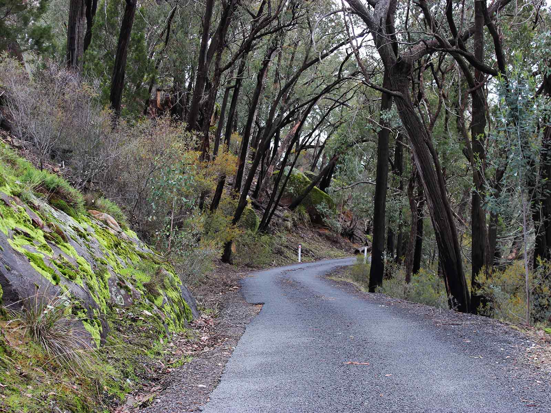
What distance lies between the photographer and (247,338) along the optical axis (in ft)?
22.2

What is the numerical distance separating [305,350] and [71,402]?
3.11 m

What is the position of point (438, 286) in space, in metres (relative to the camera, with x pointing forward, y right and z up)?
(18.64, 6.73, -3.30)

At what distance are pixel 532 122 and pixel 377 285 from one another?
883cm

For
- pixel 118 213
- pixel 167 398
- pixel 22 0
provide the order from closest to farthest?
pixel 167 398
pixel 118 213
pixel 22 0

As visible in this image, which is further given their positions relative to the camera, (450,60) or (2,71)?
(450,60)

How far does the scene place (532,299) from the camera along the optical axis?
33.3ft

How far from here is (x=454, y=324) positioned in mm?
7602

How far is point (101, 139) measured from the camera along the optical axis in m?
11.1

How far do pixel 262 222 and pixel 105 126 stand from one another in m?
15.0

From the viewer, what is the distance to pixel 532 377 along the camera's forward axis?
15.4 ft

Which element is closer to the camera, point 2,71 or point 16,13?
point 2,71

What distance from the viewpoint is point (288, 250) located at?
100ft

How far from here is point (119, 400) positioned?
4.03m

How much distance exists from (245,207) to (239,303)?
15.4 meters

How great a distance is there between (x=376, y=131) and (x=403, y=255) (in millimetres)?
15476

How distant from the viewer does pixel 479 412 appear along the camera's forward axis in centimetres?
375

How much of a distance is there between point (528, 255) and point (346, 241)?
98.5 ft

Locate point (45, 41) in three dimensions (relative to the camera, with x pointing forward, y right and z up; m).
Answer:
(21.84, -11.07, 7.98)

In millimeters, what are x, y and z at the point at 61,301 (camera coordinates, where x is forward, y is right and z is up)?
(4211, -1987, -886)

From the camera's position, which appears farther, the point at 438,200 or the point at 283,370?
the point at 438,200

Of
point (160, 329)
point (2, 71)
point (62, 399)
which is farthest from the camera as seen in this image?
point (2, 71)

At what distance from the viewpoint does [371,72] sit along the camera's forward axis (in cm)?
1770
